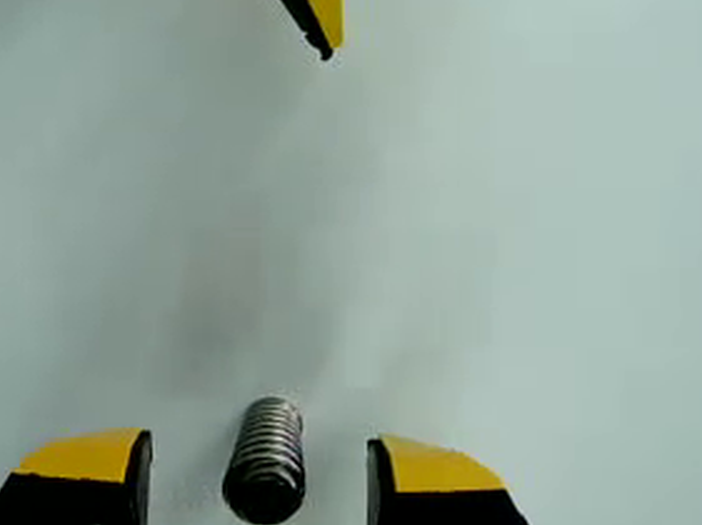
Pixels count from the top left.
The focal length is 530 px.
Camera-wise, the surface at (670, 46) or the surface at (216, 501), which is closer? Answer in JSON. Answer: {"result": "surface at (216, 501)"}
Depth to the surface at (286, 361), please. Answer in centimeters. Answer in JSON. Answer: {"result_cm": 15.0}
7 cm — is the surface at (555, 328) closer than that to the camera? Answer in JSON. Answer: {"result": false}
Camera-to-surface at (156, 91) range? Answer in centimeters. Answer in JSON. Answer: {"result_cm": 14.8}
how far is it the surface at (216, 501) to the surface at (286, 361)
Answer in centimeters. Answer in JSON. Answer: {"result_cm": 4.9}
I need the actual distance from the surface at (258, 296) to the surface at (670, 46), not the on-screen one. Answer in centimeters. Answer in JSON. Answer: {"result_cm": 18.9}
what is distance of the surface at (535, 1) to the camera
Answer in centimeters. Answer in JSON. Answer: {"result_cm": 16.9}
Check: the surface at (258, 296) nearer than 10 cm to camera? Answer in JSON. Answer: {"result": false}
